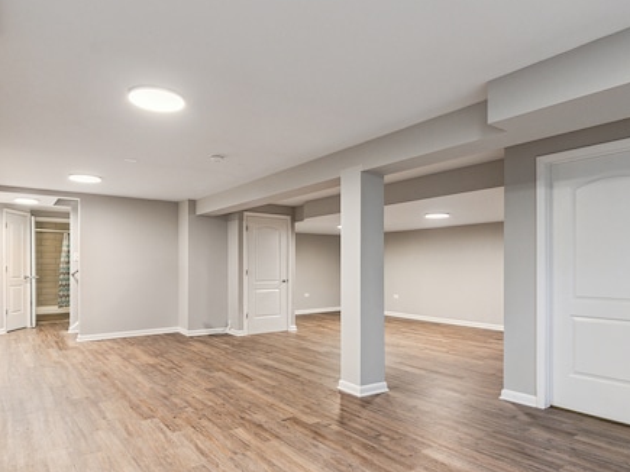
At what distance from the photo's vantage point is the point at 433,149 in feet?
11.1

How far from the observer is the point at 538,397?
3496 millimetres

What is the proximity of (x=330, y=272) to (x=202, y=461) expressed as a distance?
869cm

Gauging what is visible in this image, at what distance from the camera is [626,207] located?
3.15 metres

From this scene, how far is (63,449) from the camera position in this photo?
2.85 metres

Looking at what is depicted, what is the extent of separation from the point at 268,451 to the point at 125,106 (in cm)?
262

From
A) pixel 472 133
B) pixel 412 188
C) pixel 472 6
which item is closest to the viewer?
pixel 472 6

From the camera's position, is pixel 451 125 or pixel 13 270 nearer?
pixel 451 125

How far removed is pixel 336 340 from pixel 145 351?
9.43ft

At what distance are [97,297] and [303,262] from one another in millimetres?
5011

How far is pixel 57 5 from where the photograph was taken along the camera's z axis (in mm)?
1953

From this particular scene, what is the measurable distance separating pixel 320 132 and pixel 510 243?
1919mm

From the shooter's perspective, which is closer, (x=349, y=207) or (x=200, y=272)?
(x=349, y=207)

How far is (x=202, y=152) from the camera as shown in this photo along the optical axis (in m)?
4.45

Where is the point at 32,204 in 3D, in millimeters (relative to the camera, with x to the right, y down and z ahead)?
(-5132, -554, 7943)

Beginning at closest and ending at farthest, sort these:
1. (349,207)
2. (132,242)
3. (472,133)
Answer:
(472,133), (349,207), (132,242)

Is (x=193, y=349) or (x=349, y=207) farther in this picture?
(x=193, y=349)

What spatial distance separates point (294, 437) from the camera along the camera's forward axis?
3006 mm

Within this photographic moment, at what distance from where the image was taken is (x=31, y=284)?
8290 millimetres

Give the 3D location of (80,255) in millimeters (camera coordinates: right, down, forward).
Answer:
(-3757, 324, 6955)

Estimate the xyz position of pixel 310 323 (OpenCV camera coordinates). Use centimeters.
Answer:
(-9, 185, 897)

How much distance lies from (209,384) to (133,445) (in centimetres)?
151

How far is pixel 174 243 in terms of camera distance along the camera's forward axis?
25.8 feet
